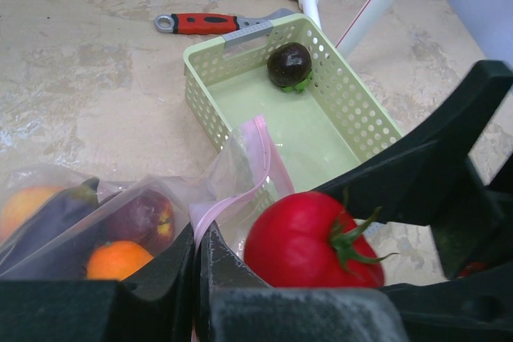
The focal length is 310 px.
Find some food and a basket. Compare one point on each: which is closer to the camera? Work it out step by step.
Food: pixel (308, 249), depth ≈ 15.0 cm
Basket: pixel (333, 127), depth ≈ 47.5 cm
Compare the depths: 15.0 < 47.5
Closer: food
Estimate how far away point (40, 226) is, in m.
0.224
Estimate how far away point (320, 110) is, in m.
0.482
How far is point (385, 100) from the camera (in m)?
0.523
